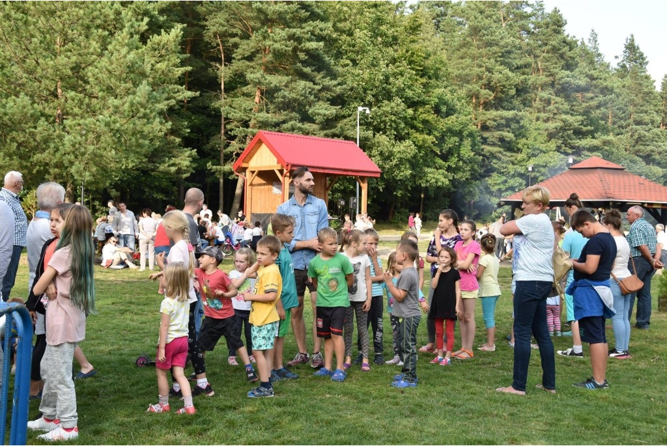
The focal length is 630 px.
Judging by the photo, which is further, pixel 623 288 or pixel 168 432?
pixel 623 288

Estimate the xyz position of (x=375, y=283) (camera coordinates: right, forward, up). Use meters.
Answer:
(0.50, 7.46, -0.72)

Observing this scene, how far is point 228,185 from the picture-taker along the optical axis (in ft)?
151

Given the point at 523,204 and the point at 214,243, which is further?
the point at 214,243

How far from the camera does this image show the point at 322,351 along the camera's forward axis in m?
8.01

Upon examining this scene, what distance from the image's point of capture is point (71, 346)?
477 cm

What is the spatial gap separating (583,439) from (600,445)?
13 centimetres

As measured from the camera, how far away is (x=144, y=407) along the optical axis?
546cm

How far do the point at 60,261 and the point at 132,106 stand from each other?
17952 millimetres

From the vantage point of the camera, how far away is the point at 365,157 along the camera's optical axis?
1226 inches

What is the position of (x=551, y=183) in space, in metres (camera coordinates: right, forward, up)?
(10.85, 31.27, 1.95)

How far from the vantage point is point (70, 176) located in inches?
854

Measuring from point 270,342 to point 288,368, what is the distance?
4.23 ft

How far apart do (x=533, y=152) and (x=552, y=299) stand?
50688 mm

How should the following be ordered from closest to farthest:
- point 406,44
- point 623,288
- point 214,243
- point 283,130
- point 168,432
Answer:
point 168,432 < point 623,288 < point 214,243 < point 283,130 < point 406,44

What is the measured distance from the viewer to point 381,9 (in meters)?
49.4

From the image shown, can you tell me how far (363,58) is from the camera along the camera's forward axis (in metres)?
46.8

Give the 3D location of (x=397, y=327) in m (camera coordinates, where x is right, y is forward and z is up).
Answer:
(0.75, 7.33, -1.22)

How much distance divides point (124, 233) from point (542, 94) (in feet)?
170

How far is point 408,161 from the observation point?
159 feet

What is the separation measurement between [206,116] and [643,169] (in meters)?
45.5

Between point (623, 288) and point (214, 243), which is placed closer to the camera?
point (623, 288)

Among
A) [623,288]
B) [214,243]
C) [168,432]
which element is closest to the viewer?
[168,432]
